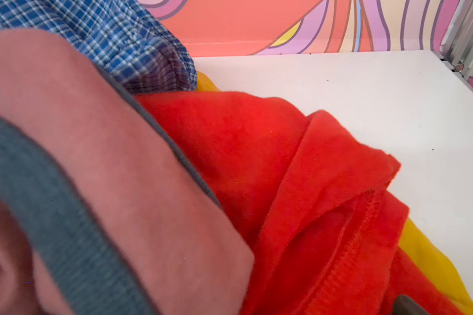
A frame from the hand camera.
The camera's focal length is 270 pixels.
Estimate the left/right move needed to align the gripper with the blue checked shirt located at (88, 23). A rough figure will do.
9 cm to the left.
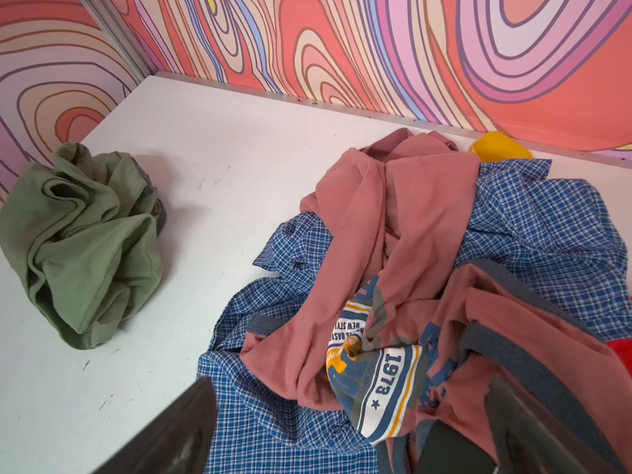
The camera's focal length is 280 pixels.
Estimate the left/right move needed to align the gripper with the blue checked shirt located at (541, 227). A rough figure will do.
16 cm to the right.
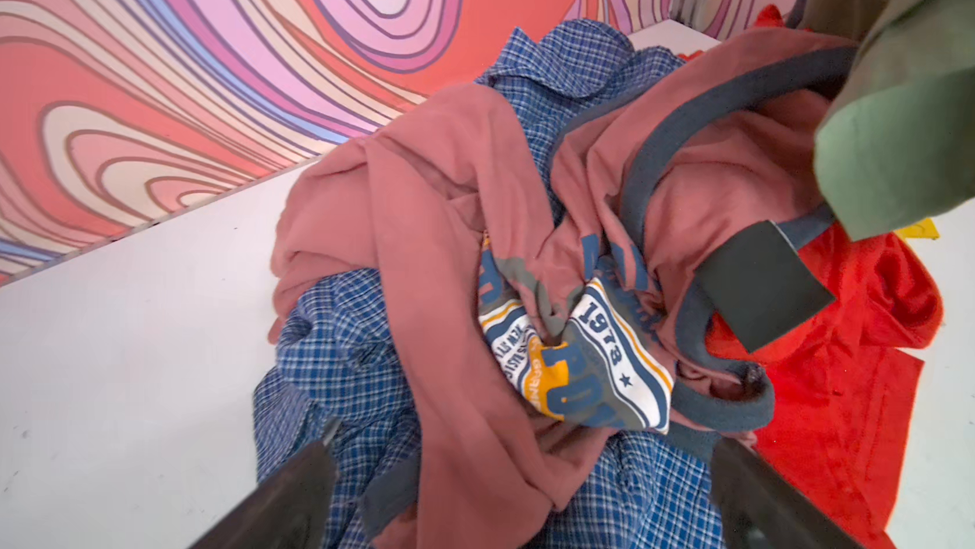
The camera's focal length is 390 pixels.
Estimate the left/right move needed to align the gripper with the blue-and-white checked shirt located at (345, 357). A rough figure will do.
8 cm to the left.
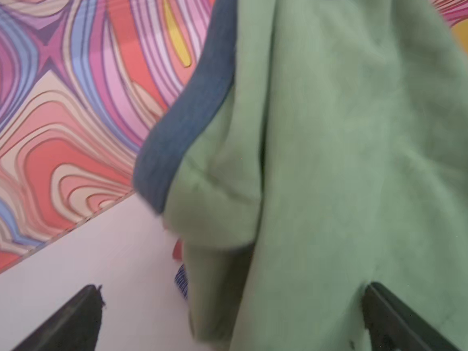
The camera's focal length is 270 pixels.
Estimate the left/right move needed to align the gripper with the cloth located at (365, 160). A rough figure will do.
5 cm to the right.
